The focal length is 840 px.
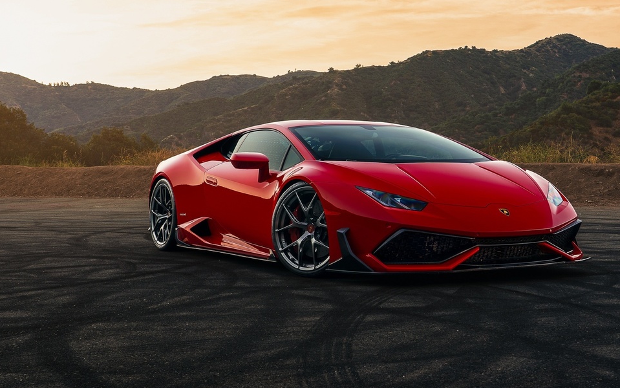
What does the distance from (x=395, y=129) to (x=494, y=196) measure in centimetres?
172

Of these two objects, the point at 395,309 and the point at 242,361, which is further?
the point at 395,309

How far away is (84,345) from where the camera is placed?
4.61 m

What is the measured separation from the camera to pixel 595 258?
7.39 meters

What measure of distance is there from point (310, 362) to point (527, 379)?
1.05 metres

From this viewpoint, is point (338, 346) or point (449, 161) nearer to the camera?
point (338, 346)

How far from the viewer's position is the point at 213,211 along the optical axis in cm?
792

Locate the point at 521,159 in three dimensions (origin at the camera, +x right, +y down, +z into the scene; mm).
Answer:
(4929, -803, 19312)

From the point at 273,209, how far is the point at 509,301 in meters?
2.26

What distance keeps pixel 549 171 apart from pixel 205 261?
11.1 m

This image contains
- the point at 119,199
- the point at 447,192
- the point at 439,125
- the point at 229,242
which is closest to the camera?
the point at 447,192

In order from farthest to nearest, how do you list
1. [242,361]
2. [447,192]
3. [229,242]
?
[229,242] > [447,192] > [242,361]

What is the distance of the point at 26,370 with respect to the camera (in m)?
4.12

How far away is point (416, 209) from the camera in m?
6.12

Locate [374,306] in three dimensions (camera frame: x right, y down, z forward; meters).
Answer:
(0.42, 0.73, 5.49)

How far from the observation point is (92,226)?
11430mm

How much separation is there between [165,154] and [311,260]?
1903cm

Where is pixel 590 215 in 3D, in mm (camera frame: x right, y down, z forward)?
(4101, 310, 12089)

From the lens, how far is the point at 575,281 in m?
6.22

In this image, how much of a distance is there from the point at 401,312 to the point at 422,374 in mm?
1408

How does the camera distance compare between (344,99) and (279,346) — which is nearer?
(279,346)

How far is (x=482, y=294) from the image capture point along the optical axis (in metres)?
5.78

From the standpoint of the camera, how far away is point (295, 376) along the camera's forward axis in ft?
12.8
